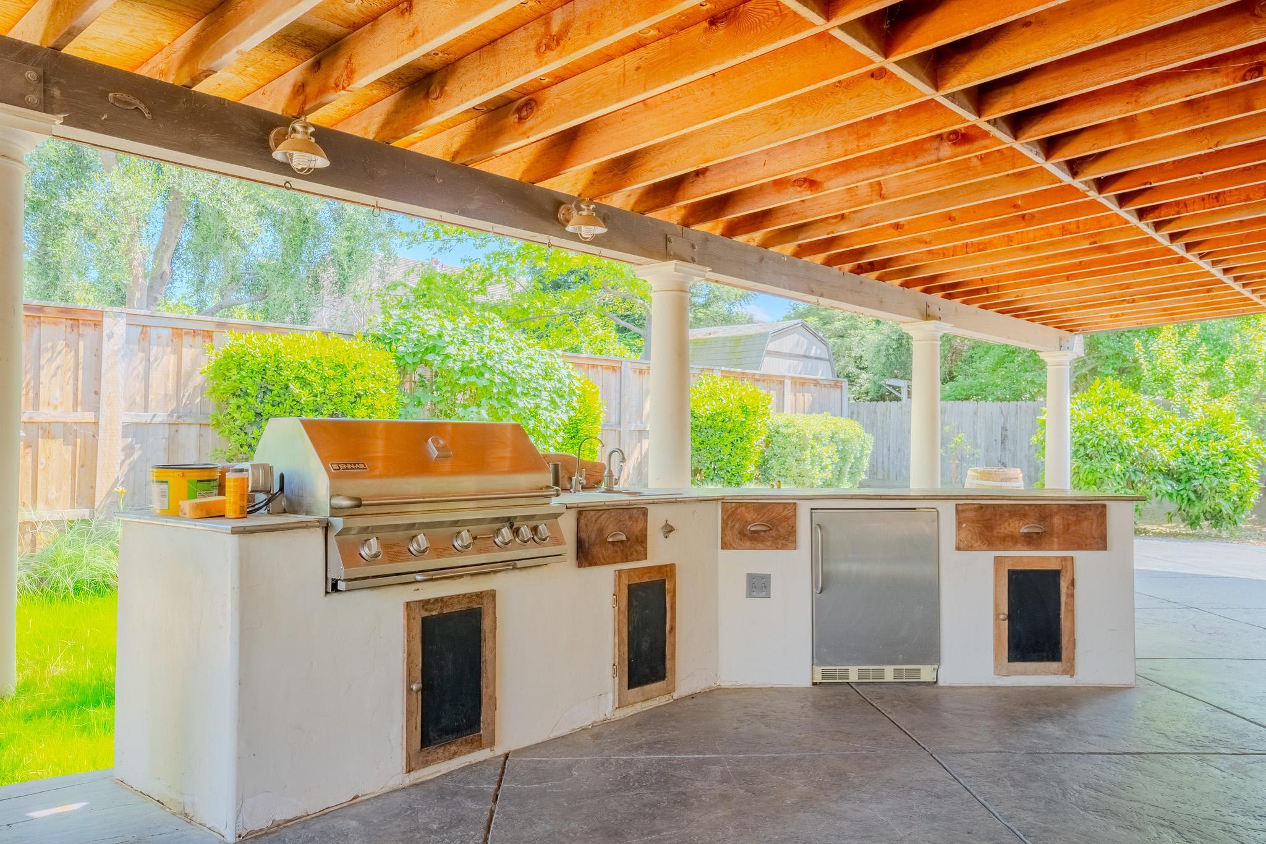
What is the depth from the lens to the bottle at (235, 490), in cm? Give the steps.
Opposite edges: (237, 468), (235, 518)
True size across the line of sight ≈ 15.9 cm
Size in the image = sqrt((237 - 235)^2 + (518 - 468)^2) = 50 px
Focal length ≈ 950 px
Depth = focal length * true size / size in the image = 950 * 15.9 / 50 = 302.1 cm
